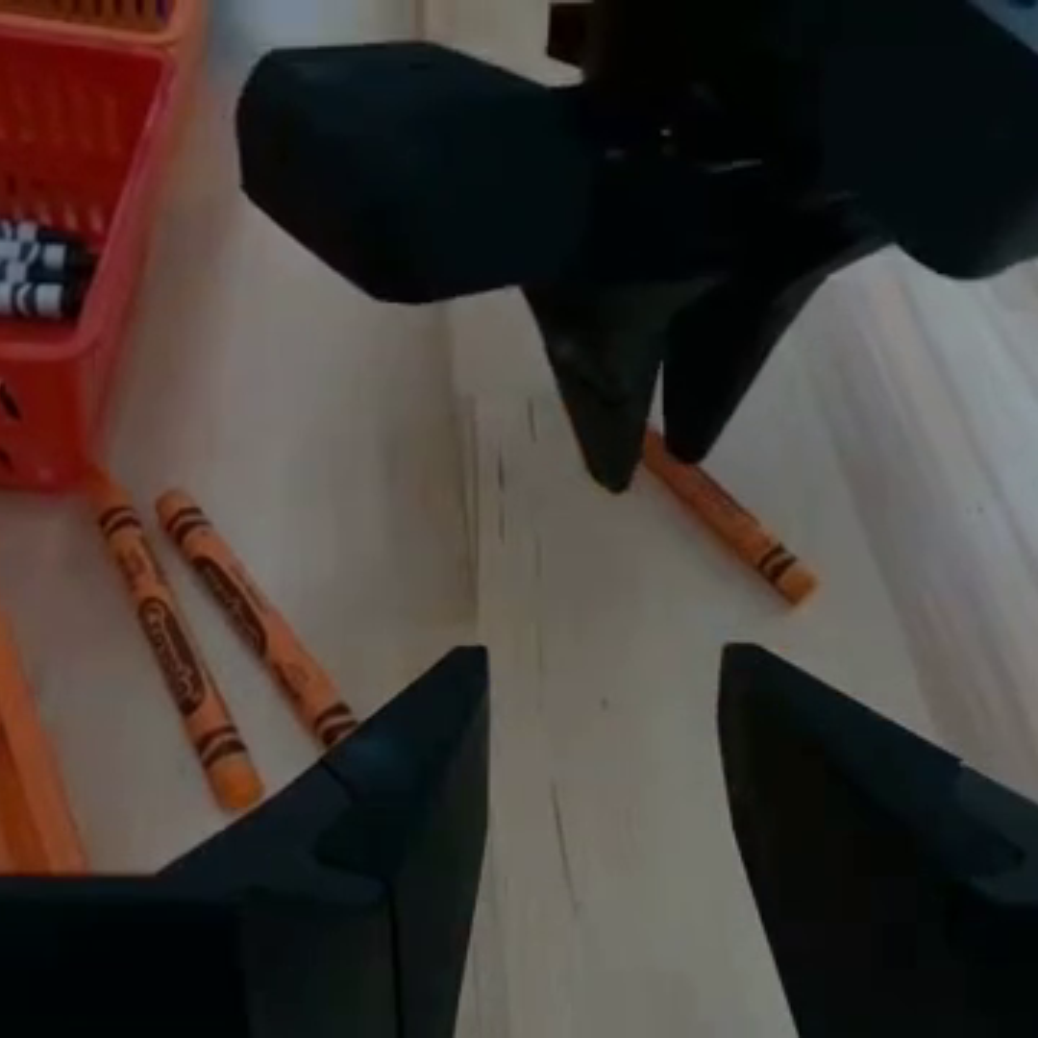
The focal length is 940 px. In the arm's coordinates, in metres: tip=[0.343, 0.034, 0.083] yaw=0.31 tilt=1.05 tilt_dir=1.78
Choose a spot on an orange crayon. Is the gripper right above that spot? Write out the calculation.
Orange crayon: pixel (704, 494)
Where the gripper would land: (475, 919)
Offset right in the picture ≈ 0.057 m
Offset up in the picture ≈ 0.109 m
Picture right, in the arm's axes = (cos(yaw), sin(yaw)) = (cos(0.31), sin(0.31)) = (0.952, 0.305)
Picture up, in the arm's axes = (-sin(yaw), cos(yaw)) = (-0.305, 0.952)
Move = offset right · picture right + offset up · picture up = 0.057 · (0.952, 0.305) + 0.109 · (-0.305, 0.952) = (0.021, 0.121) m
New position = tip + move = (0.343, 0.034) + (0.021, 0.121) = (0.364, 0.155) m
Length of the move = √(0.021² + 0.121²) = 0.123 m
Lined up (within 0.02 m)? 0.123 ≥ 0.02, so no
